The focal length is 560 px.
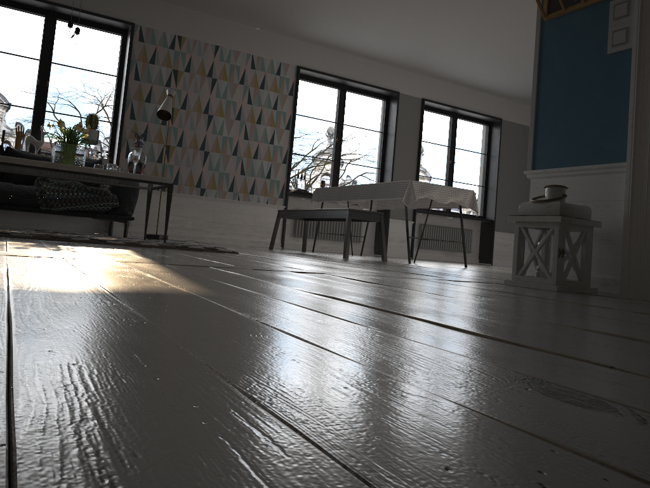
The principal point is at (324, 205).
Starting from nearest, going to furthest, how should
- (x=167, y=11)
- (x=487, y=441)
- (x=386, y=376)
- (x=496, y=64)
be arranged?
(x=487, y=441), (x=386, y=376), (x=167, y=11), (x=496, y=64)

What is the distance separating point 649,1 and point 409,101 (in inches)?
262

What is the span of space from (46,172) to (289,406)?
13.8ft

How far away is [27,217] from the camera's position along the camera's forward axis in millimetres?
6609

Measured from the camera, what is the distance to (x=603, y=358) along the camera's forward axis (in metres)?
0.73

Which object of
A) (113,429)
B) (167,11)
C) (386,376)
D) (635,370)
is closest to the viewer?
(113,429)

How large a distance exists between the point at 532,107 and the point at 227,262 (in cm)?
181

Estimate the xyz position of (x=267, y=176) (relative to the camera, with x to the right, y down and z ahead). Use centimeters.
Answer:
(-80, -40, 783)

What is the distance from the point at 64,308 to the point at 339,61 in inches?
316

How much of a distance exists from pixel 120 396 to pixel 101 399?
1cm

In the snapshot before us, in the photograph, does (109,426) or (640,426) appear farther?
(640,426)

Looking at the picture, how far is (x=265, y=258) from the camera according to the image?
3390 millimetres

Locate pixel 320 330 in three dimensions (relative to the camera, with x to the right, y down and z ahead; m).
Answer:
(-0.01, 0.17, 0.77)

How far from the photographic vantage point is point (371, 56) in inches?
335

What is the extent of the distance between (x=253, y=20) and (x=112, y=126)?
7.59 ft

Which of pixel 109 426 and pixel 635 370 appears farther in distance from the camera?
pixel 635 370

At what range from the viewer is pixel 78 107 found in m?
35.2

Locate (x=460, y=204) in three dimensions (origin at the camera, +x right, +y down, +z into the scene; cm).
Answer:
(137, -1, 566)

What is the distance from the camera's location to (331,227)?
8.53 m

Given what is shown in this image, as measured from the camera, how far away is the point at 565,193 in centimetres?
256

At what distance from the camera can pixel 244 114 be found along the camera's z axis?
7675 millimetres

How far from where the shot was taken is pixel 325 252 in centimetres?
756
